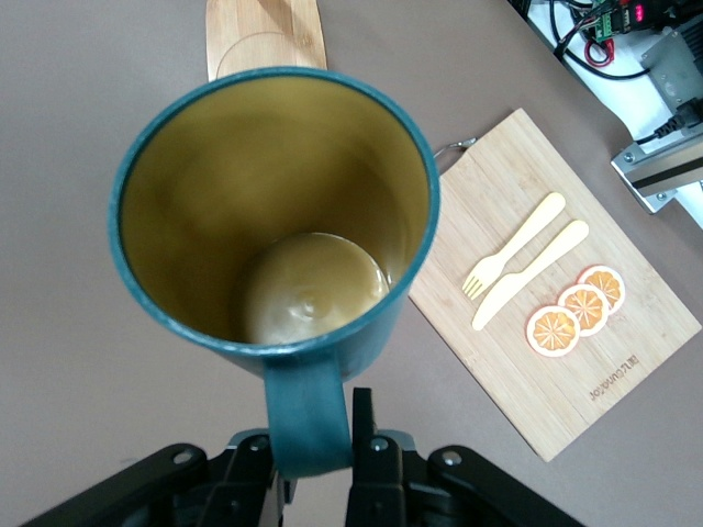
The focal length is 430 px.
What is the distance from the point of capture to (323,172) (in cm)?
14.2

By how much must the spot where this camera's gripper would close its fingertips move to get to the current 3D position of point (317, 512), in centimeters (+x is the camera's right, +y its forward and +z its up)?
(-3.1, 30.8, -21.0)

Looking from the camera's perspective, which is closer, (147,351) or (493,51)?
(147,351)

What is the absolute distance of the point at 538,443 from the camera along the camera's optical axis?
0.474 meters

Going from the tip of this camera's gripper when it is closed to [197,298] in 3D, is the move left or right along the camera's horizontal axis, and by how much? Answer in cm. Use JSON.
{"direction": "left", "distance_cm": 4.1}

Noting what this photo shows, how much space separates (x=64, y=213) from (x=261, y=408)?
0.317m

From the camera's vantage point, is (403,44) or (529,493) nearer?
(529,493)

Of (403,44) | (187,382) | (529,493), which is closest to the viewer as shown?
(529,493)

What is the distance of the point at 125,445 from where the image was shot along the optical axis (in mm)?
468

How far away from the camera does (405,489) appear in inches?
4.15

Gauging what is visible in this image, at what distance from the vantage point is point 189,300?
0.131 meters

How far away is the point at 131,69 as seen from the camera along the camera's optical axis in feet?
1.626

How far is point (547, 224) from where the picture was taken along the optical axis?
19.06 inches

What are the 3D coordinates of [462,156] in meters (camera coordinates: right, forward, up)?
(0.124, 0.488, 0.128)

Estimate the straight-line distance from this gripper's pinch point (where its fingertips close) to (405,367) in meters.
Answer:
0.333

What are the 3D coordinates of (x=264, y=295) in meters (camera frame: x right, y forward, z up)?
(-0.037, 0.175, -0.011)

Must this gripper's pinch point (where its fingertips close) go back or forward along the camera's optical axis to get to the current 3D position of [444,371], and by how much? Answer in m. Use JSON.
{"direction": "forward", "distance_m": 0.323}

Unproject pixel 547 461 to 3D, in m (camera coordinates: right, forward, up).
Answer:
(0.216, 0.475, -0.218)

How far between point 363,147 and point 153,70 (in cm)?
48.5

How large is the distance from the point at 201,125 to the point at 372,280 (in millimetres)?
87

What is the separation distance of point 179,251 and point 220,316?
3.7cm

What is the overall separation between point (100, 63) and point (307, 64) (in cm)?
24.3

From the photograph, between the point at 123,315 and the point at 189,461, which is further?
the point at 123,315

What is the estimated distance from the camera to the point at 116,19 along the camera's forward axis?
49.9 centimetres

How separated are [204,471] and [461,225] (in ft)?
1.366

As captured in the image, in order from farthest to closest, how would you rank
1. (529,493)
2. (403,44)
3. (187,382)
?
(403,44) → (187,382) → (529,493)

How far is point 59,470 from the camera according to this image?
46.4cm
